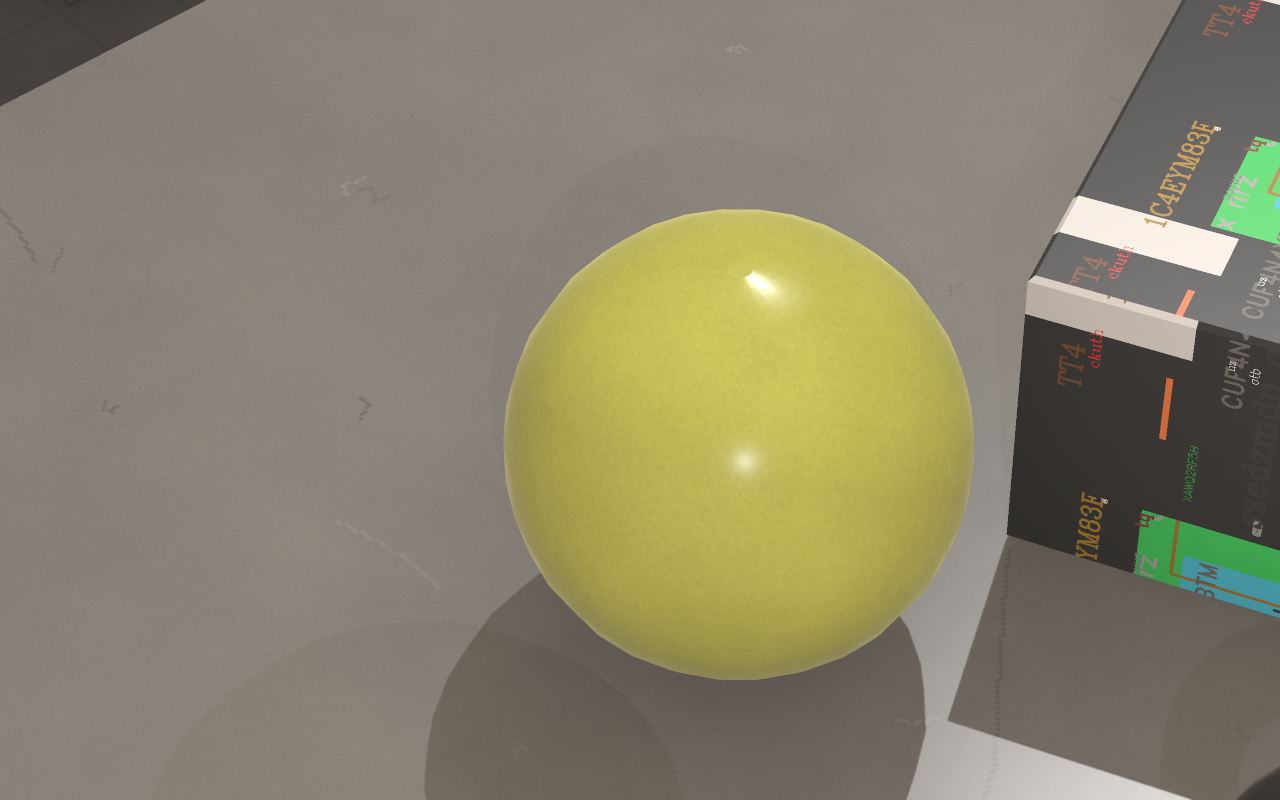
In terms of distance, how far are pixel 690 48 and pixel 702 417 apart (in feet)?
0.538

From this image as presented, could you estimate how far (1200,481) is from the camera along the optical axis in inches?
20.13

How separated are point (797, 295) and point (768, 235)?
0.013 metres

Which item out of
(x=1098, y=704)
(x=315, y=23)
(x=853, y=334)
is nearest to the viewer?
(x=853, y=334)

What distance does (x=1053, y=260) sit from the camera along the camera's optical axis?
502mm

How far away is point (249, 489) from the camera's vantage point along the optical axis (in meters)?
0.546

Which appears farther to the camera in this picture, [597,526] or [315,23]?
[315,23]

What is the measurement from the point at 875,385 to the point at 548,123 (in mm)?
147

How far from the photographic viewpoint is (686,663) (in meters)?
0.492

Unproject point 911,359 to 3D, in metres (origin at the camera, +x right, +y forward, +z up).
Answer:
(0.037, 0.483, 0.006)

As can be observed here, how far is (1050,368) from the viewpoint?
50.9cm

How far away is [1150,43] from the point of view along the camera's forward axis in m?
0.622

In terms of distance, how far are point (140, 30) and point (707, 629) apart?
142.4 cm

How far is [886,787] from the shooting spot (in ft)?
1.646

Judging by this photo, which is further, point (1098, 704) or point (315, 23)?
point (315, 23)

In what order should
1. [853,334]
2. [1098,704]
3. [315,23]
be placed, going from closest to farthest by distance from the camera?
[853,334] → [1098,704] → [315,23]

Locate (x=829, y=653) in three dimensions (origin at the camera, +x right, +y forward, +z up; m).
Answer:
(0.026, 0.493, -0.035)

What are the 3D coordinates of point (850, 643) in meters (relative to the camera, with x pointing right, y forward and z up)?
(0.029, 0.493, -0.034)

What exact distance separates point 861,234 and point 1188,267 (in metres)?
0.096

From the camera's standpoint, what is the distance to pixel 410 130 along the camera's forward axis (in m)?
0.608

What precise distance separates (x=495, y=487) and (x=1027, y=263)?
0.325 ft

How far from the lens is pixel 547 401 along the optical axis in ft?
1.590
